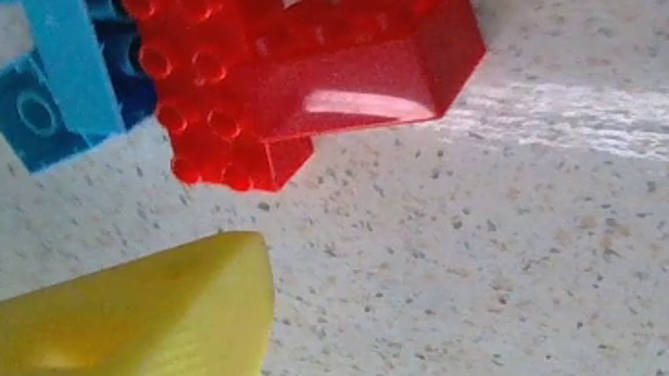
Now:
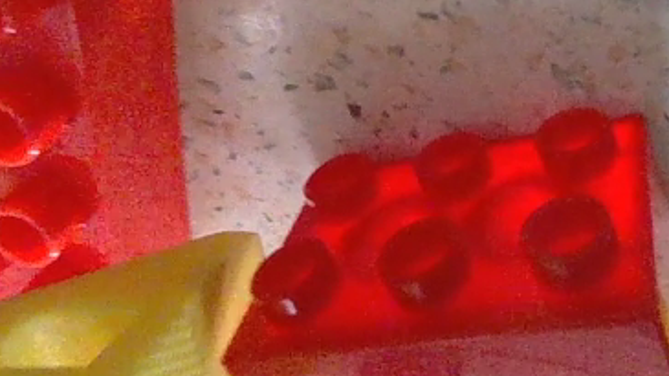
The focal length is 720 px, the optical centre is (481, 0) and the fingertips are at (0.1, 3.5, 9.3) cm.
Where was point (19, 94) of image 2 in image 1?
[216, 45]
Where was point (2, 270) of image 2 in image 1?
[217, 143]
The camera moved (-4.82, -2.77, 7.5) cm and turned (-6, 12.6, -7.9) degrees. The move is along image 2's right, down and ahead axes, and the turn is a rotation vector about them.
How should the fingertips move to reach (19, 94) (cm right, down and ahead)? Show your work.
Match in image 1: (216, 45)
Lens distortion: small
With the camera's turn undone = (216, 45) rotated by (6, -12.6, 7.9) degrees = (18, -83)
Disparity in y = -83 − 94 = -177 px
Pixels from centre = -83 − 0 = -83 px
Depth = (focal length × move down − pixels from centre × move ahead) / disparity = (720 × (-2.77) − (-83) × 7.5) / (-177) = (-1994.4 − (-622.5)) / (-177) = -1371.9 / (-177) = 7.8 cm
Right of the camera = (x − centre x) × depth / focal length = (19 − 481) × 7.8 / 720 = -5.0 cm
Down from the camera = (y − centre y) × depth / focal length = (94 − 0) × 7.8 / 720 = 1.0 cm
Offset = (right, down, depth) − fingertips = (-5.0, 1.0, 7.8) − (0.1, 3.5, 9.3) = (-5.1, -2.5, -1.5) cm
Would closing now pinch that exact spot? no
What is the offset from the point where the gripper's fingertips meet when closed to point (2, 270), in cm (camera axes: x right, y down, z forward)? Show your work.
Match in image 1: (217, 143)
Lens distortion: small
With the camera's turn undone = (217, 143) rotated by (6, -12.6, 7.9) degrees = (9, 25)
Disparity in y = 25 − 270 = -245 px
Pixels from centre = 25 − 0 = 25 px
Depth = (focal length × move down − pixels from centre × move ahead) / disparity = (720 × (-2.77) − 25 × 7.5) / (-245) = (-1994.4 − 187.5) / (-245) = -2181.9 / (-245) = 8.9 cm
Right of the camera = (x − centre x) × depth / focal length = (2 − 481) × 8.9 / 720 = -5.9 cm
Down from the camera = (y − centre y) × depth / focal length = (270 − 0) × 8.9 / 720 = 3.3 cm
Offset = (right, down, depth) − fingertips = (-5.9, 3.3, 8.9) − (0.1, 3.5, 9.3) = (-6.0, -0.2, -0.4) cm
Would closing now pinch that exact spot? no
